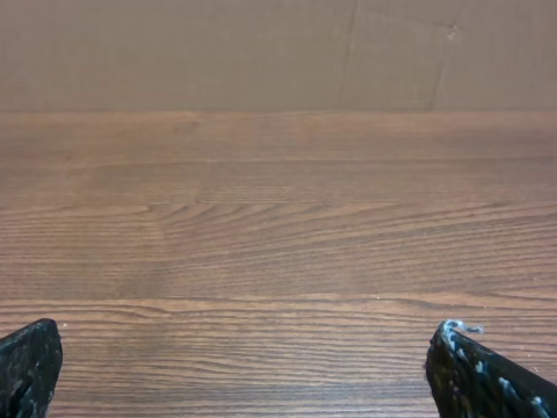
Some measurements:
Operator: Where along the depth axis is the point at (354, 325), counting from the camera? A rough figure will do.
Robot: approx. 27 cm
Operator: in the picture how much farther away the point at (447, 130) is than the point at (520, 249)
A rough figure will do.
Robot: approx. 20 cm
Operator: Which is closer: the point at (268, 159), the point at (330, 344)?
Robot: the point at (330, 344)
Operator: What's the spatial distance between the point at (330, 344) and the point at (239, 34)? A rough figure will do.
Robot: approx. 44 cm
Operator: Using depth, how far is the point at (447, 130) from the point at (268, 159)? A rough figure will do.
Robot: approx. 27 cm
Operator: Roughly how far is the point at (426, 260) from the point at (354, 325) in the actual scene? A rough figure will do.
Robot: approx. 10 cm
